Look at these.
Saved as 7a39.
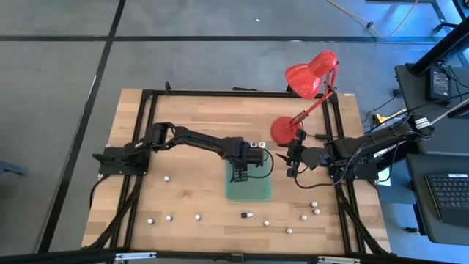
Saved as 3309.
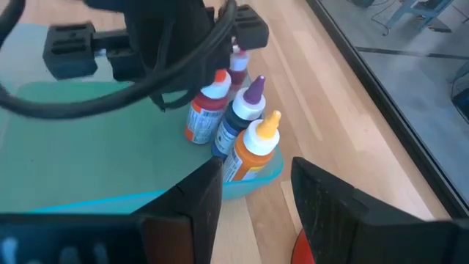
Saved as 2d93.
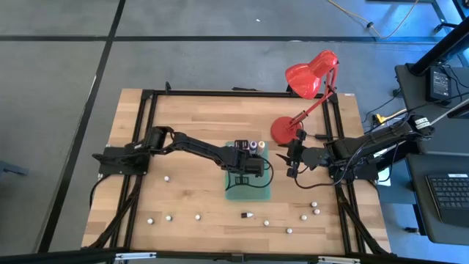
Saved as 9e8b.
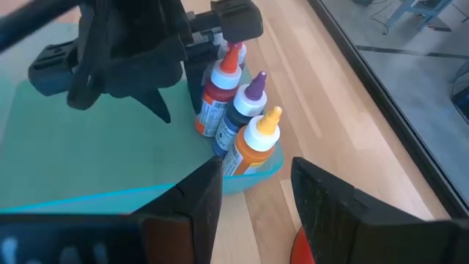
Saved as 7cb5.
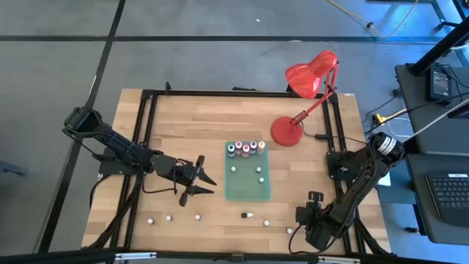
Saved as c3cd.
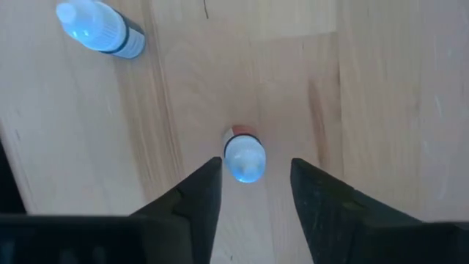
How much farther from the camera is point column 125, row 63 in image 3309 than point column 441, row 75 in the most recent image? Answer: 0.062 metres
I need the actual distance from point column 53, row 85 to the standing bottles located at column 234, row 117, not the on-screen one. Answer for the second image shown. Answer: 0.217 metres
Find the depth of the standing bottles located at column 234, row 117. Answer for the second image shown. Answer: 0.219 metres
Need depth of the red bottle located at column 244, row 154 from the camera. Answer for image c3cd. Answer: 0.094 metres
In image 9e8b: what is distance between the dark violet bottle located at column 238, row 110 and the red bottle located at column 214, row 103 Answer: 0.032 metres
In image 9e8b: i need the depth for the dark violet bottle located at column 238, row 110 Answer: 0.216 metres
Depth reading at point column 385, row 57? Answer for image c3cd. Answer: 0.124 metres
